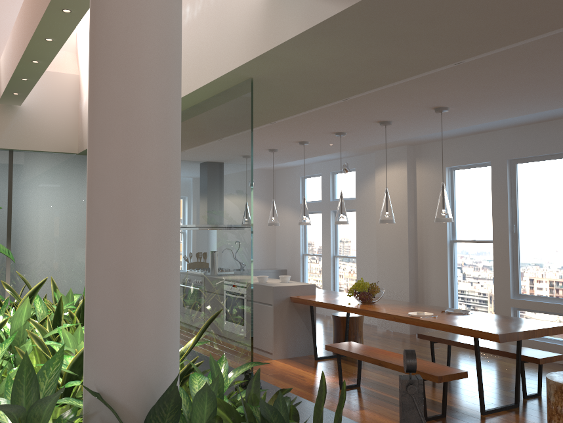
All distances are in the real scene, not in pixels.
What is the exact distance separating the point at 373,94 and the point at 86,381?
3.29m

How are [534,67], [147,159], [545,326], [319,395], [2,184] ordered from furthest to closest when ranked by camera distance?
[2,184], [545,326], [534,67], [319,395], [147,159]

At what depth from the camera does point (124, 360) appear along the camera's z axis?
190 centimetres

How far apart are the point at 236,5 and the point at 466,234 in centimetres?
575

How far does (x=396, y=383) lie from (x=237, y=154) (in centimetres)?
345

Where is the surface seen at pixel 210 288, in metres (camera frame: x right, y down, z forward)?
(-0.42, 0.45, 3.43)

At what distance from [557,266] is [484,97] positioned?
290 centimetres

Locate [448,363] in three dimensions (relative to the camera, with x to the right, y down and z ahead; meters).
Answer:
(1.74, 1.59, 6.16)

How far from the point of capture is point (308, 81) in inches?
124

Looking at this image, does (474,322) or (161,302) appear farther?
(474,322)

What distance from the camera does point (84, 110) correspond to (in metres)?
5.72

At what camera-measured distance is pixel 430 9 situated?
2.13 m

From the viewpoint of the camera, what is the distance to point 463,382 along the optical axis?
570cm

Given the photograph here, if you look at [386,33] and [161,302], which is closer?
[161,302]

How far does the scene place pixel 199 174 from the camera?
3616mm

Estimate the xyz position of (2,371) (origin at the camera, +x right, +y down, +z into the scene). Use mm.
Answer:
(-1367, 782, 2845)

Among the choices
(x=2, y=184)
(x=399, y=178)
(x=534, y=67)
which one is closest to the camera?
(x=534, y=67)

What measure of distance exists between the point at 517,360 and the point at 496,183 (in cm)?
289

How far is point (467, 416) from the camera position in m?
4.65

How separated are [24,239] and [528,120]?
5.56m

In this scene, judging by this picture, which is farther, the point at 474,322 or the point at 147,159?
the point at 474,322

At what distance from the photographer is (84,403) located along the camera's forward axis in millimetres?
1965

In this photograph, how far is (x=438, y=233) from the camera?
8.05 m
